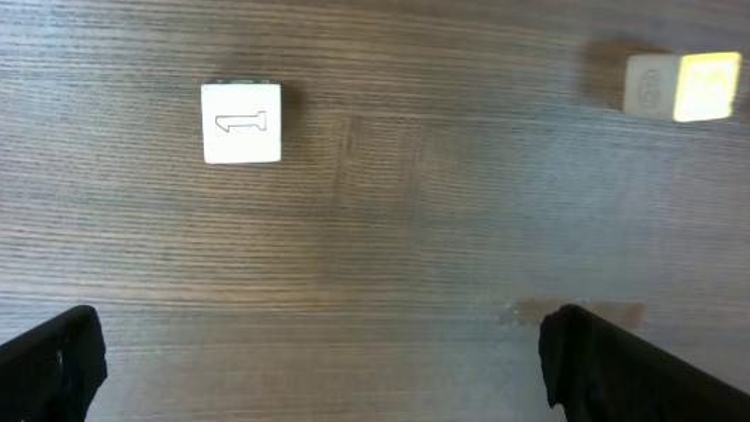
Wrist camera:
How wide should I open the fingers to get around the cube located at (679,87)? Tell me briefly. 29 millimeters wide.
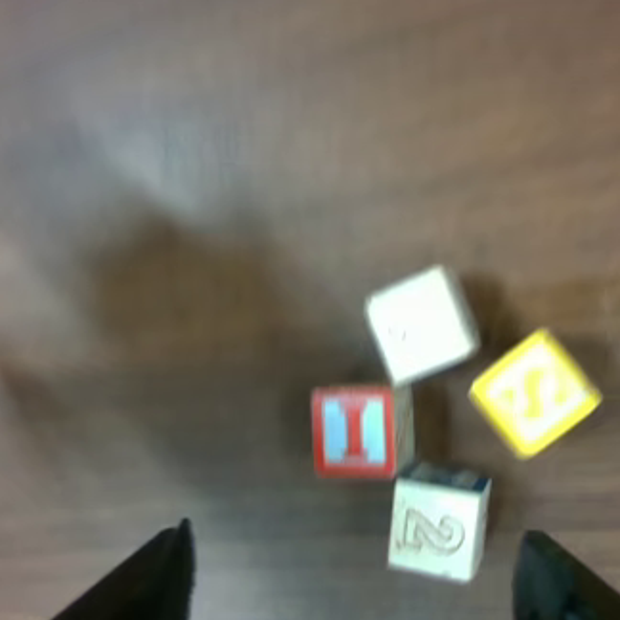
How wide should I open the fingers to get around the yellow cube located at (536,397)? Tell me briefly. 32 millimeters wide.
